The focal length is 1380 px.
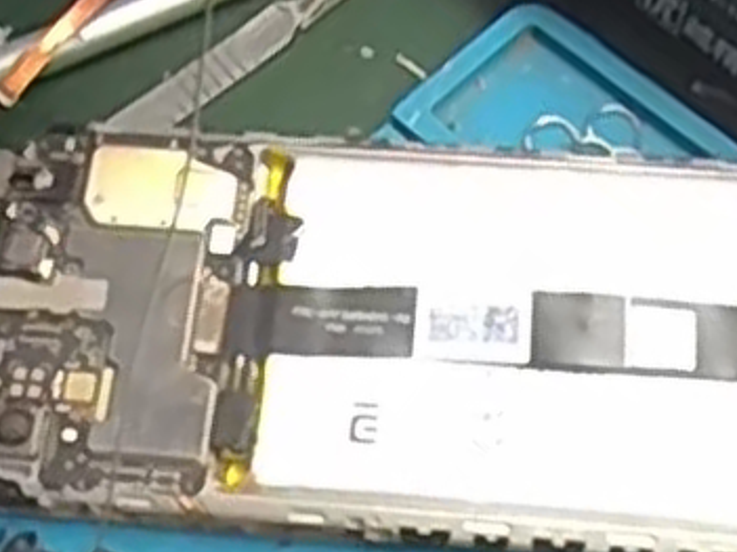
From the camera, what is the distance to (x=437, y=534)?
0.222m

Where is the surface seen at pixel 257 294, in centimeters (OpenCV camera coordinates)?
(-1.9, 0.3, 23.9)

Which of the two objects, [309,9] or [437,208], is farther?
[309,9]

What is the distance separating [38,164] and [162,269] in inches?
1.30

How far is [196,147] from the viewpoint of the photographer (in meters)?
0.253

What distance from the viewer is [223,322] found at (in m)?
0.238

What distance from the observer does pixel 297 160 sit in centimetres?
25.2

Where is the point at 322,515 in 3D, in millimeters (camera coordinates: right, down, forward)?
(-8, 39, 224)

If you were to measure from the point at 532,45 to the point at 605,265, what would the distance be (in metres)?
0.058

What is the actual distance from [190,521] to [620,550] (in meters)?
0.069

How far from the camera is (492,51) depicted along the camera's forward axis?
0.272m

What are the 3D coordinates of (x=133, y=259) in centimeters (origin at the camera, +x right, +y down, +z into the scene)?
(-4.2, -0.3, 24.4)

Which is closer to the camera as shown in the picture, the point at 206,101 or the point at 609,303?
the point at 609,303

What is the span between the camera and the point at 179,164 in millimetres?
253

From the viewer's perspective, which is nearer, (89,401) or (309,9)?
(89,401)

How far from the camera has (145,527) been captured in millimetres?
228

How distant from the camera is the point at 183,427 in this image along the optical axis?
0.229m

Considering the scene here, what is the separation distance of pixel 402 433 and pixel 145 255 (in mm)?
56

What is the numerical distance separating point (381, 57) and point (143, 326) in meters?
0.078

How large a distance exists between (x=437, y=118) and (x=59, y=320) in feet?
0.268

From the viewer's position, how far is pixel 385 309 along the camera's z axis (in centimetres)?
23.7
